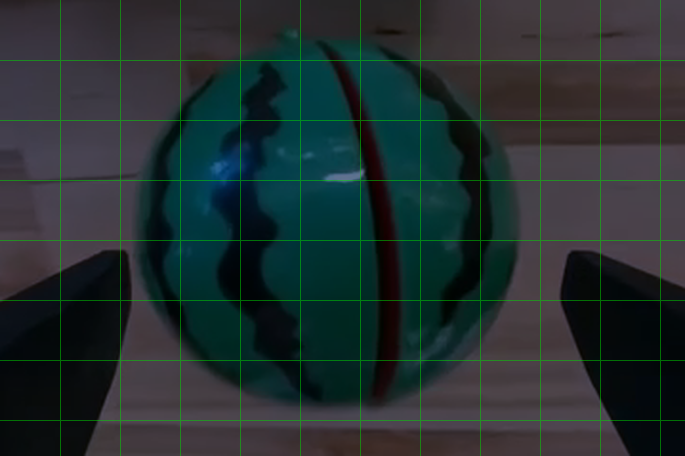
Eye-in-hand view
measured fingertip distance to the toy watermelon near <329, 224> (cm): 3.4
